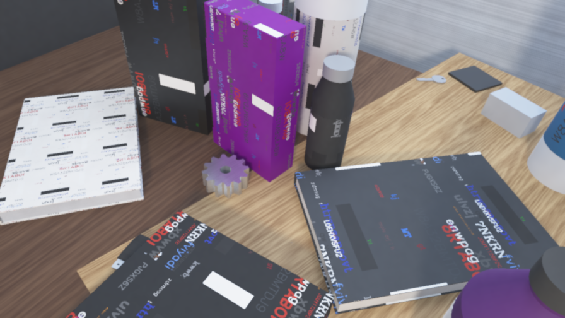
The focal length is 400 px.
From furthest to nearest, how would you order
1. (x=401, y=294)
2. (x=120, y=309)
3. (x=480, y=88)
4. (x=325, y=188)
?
(x=480, y=88) → (x=325, y=188) → (x=401, y=294) → (x=120, y=309)

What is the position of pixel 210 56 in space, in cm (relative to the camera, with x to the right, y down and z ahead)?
(-7.2, -10.2, 40.1)

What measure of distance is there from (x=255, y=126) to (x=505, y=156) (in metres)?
0.315

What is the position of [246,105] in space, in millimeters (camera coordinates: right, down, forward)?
(-36, -53, 398)

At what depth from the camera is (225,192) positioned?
1.364 feet

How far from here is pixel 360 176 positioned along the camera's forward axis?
0.428 m

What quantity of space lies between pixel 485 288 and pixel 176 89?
0.367 metres

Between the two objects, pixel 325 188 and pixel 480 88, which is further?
pixel 480 88

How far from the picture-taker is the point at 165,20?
0.405 meters

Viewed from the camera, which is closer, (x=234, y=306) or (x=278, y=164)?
(x=234, y=306)

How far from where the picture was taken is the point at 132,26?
16.73 inches

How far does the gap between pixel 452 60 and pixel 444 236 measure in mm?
398

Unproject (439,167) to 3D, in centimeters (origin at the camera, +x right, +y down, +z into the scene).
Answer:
(17.4, 0.9, 44.6)

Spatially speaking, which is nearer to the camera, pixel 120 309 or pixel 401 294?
pixel 120 309

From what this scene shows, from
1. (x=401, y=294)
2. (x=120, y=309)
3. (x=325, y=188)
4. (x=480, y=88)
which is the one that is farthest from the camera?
(x=480, y=88)

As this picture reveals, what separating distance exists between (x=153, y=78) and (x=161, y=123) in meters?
0.063

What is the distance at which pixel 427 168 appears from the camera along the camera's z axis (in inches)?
17.43

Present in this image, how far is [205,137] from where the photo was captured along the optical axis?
0.488 meters

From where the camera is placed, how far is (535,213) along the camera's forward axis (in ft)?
1.400

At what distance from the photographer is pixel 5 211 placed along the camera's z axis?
369 millimetres

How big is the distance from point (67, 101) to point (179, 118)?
0.143 metres

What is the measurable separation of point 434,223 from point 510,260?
0.229 feet

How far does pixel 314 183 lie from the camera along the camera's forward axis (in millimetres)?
416
